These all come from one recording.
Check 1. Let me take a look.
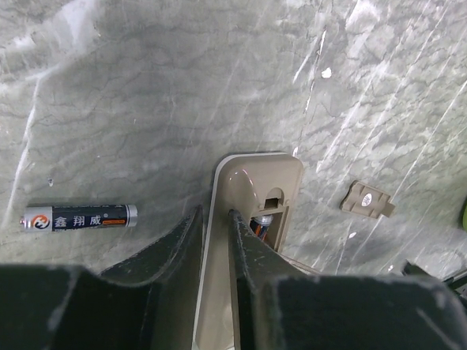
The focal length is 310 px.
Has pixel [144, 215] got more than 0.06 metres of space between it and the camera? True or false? true
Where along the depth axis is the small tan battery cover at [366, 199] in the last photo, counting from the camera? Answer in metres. approx. 0.237 metres
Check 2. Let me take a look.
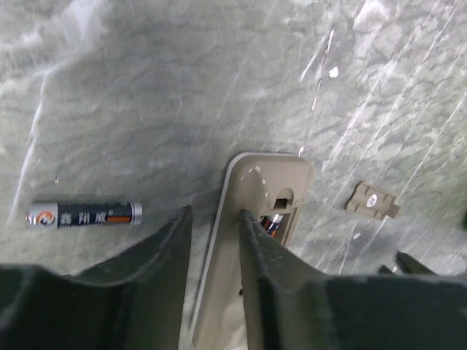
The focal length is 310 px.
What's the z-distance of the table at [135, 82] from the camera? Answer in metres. approx. 0.118 metres
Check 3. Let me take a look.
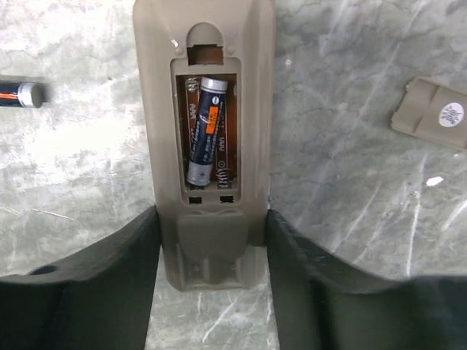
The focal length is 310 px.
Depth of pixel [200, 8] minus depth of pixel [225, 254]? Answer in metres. approx. -0.039 metres
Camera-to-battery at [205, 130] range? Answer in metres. approx. 0.114 metres
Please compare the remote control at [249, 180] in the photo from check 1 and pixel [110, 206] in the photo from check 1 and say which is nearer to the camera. pixel [110, 206] in the photo from check 1
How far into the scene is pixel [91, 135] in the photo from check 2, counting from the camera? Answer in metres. approx. 0.118 metres
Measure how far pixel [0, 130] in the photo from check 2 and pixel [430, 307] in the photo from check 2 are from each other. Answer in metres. approx. 0.126 metres
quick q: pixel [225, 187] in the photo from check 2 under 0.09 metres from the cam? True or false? false
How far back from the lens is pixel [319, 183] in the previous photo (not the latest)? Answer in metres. approx. 0.200 metres
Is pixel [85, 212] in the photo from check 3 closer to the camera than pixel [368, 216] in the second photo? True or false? true
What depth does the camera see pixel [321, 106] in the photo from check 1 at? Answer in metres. approx. 0.175 metres
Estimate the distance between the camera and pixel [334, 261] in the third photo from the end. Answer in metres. approx. 0.257 metres
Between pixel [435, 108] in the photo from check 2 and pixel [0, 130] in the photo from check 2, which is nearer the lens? pixel [0, 130] in the photo from check 2
